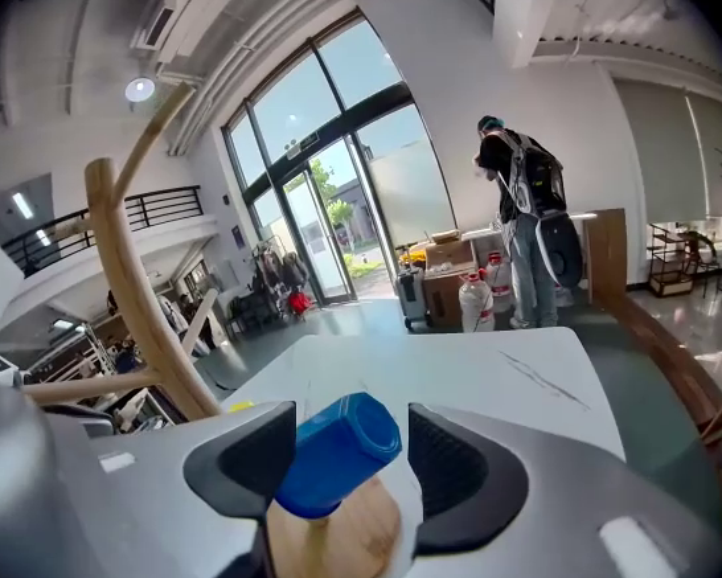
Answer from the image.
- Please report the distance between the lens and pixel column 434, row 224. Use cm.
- 249.0 cm
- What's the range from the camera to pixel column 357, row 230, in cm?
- 304.4 cm
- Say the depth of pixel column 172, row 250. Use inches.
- 143.1 in
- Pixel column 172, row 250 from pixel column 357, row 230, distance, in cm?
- 443.3 cm
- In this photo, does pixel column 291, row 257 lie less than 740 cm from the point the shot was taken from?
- yes
